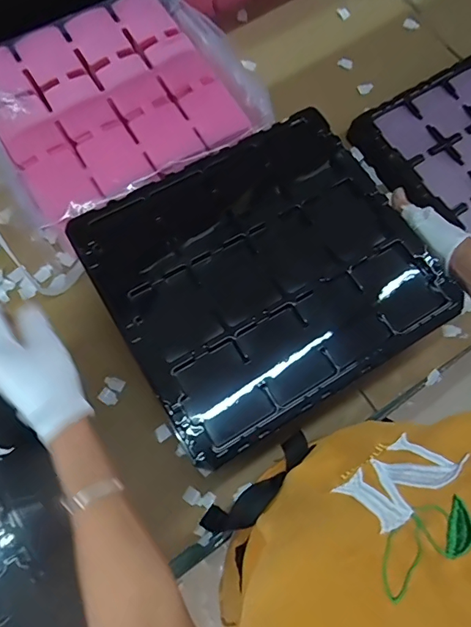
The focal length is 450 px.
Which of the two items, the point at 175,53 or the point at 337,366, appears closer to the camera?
the point at 337,366

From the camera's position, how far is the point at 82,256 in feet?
1.717

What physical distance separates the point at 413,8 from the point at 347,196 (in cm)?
36.3

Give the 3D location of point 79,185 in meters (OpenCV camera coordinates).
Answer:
(-0.204, -0.168, 0.588)

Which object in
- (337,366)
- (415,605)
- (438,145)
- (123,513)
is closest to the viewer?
(415,605)

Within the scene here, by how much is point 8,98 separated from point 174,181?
25.2 cm

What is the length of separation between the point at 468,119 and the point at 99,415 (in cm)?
67.8

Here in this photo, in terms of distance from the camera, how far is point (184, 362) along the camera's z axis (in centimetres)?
49.6

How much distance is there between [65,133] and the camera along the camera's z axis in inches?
23.67

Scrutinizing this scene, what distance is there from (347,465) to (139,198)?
380mm

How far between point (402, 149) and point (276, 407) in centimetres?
48.0

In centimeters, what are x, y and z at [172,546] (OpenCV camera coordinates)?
(-7.7, 28.6, 55.3)

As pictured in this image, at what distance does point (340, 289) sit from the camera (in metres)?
0.531

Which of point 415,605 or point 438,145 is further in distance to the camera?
point 438,145

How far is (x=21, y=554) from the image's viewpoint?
1.160 feet

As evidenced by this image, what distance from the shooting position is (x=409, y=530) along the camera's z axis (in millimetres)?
245

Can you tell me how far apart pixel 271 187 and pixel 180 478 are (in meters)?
0.391

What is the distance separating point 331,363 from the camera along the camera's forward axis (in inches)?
20.01

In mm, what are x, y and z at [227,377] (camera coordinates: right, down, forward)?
(-9, 73, 516)

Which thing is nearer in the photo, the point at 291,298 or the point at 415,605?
the point at 415,605

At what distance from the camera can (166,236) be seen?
54.6cm

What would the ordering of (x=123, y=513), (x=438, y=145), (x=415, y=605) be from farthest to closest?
(x=438, y=145) → (x=123, y=513) → (x=415, y=605)

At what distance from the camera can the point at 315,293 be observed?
0.527m
